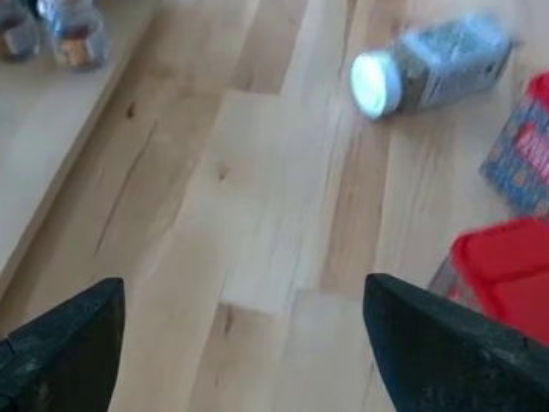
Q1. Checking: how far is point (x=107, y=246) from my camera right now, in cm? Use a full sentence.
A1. Point (x=107, y=246) sits 32.0 centimetres from the camera.

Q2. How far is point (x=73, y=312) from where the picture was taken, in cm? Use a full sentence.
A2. Point (x=73, y=312) appears at a camera distance of 8.0 centimetres.

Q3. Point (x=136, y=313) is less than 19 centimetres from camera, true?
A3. No

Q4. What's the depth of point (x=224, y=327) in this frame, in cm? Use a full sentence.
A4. In this image, the depth of point (x=224, y=327) is roughly 29.4 centimetres.

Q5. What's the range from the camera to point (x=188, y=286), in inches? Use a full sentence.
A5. The distance between the lens and point (x=188, y=286) is 12.1 inches.

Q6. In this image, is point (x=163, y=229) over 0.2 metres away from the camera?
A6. Yes

